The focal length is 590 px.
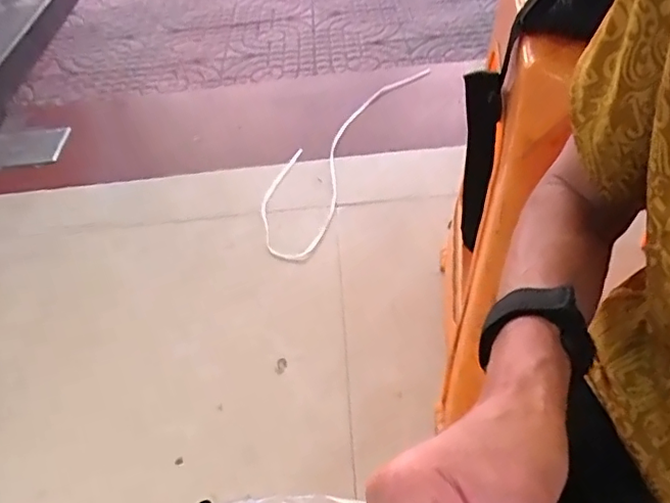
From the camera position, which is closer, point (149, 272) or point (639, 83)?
point (639, 83)

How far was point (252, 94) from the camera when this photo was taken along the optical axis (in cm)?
135.8

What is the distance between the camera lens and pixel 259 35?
1628 mm

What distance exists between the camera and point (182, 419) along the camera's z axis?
31.08 inches

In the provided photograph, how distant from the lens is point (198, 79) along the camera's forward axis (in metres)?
1.546

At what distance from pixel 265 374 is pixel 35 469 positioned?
31.8cm

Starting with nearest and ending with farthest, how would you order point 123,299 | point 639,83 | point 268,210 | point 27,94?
point 639,83 → point 123,299 → point 268,210 → point 27,94

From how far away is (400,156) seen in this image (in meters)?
1.153

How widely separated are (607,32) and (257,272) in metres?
0.709

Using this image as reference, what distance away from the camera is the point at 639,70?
29.1 cm

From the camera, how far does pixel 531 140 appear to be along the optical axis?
1.461 feet

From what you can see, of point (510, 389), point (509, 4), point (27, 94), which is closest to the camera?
point (510, 389)

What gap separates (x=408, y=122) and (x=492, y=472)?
3.572ft

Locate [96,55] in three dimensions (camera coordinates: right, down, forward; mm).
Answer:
(-705, -578, 1736)

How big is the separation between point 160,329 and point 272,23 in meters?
1.114

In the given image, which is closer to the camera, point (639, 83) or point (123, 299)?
point (639, 83)

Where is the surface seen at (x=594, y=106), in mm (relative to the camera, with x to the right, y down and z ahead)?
(144, -80, 325)

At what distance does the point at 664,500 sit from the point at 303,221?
2.619 feet

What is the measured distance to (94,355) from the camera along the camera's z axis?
857 mm

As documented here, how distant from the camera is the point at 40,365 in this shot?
2.892ft

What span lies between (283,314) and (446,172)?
1.446 feet

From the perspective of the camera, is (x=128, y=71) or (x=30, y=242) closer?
(x=30, y=242)

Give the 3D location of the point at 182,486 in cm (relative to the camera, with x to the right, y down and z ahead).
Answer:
(-18.9, 29.0, 72.7)
